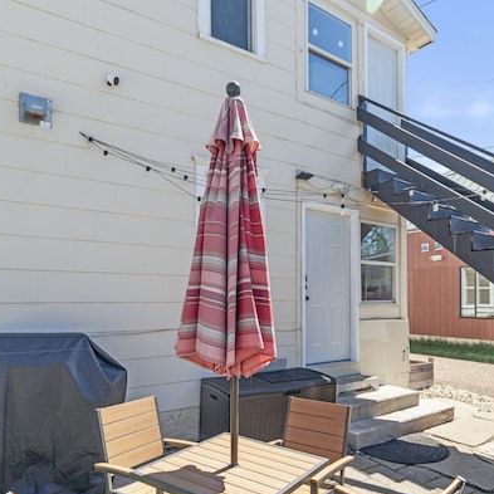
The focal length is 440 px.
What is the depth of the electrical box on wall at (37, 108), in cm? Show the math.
Opposite edges: (19, 93), (50, 128)
Real span ≈ 37.2 cm
Span in pixels = √((50 − 19)² + (128 − 93)²) = 47 px
Depth = focal length × real span ÷ span in pixels = 440 × 37.2 ÷ 47 = 348.3 cm
